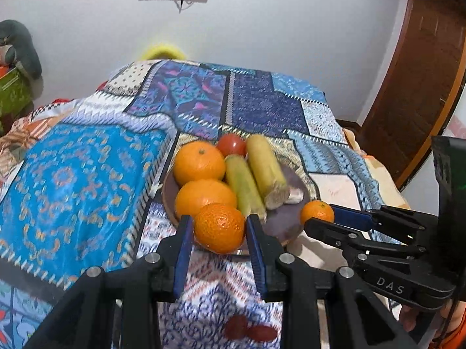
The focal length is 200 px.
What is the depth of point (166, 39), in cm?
100.8
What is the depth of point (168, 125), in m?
0.315
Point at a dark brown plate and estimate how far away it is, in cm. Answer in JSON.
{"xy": [282, 224], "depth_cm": 22.8}
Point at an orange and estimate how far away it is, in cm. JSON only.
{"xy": [219, 224], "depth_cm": 12.0}
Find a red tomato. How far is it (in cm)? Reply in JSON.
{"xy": [230, 143], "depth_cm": 28.8}
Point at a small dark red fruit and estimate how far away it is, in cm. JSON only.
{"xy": [235, 327], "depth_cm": 13.9}
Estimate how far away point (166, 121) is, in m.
0.316
